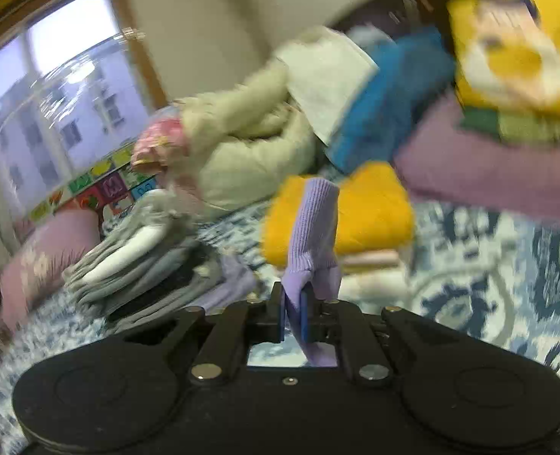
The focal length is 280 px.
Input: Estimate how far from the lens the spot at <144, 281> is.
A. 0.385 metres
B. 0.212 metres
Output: A
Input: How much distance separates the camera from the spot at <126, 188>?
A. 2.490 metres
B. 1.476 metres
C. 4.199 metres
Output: B
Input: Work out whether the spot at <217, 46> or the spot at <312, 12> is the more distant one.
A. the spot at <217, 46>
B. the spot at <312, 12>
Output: A
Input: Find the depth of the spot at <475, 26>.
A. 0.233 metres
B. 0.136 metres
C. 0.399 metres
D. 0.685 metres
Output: C
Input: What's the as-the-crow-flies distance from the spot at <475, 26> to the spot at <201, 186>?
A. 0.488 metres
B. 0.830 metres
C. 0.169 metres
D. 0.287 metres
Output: B
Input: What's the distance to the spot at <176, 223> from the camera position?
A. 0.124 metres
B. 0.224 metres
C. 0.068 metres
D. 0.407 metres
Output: D
